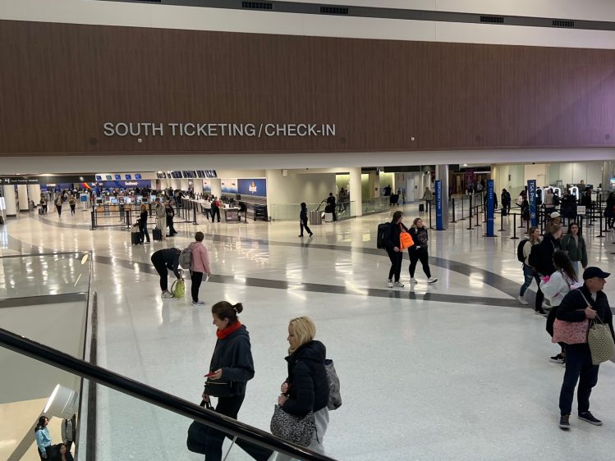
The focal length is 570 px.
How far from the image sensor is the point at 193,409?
1859 mm

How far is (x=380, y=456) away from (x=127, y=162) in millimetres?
11816

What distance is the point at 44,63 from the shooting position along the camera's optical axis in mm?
13728

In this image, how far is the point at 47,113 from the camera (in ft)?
45.0

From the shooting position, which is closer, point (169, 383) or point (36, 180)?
point (169, 383)

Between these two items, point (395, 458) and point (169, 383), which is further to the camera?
point (169, 383)

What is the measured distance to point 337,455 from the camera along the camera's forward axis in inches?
184

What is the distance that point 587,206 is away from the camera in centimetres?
2161

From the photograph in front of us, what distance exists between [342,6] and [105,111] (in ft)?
23.7

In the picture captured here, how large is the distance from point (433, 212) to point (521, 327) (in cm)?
2223

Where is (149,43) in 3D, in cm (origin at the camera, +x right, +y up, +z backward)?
(-402, 477, -1458)

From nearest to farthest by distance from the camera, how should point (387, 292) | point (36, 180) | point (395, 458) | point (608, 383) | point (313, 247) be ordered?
point (395, 458) → point (608, 383) → point (387, 292) → point (313, 247) → point (36, 180)

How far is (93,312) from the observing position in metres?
10.1

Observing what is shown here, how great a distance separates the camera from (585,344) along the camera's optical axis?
5.04m

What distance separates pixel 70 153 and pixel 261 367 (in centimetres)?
957

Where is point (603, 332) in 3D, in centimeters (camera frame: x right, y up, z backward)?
(257, -89, -493)

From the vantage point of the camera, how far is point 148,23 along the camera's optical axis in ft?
48.0

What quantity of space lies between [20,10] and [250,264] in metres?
8.23

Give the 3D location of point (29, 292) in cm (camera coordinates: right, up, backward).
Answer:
(-501, -112, -1037)

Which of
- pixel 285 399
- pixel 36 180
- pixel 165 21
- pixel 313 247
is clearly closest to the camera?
pixel 285 399

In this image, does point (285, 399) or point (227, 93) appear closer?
point (285, 399)

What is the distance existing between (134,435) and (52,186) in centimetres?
6003

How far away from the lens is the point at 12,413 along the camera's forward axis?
13503 millimetres
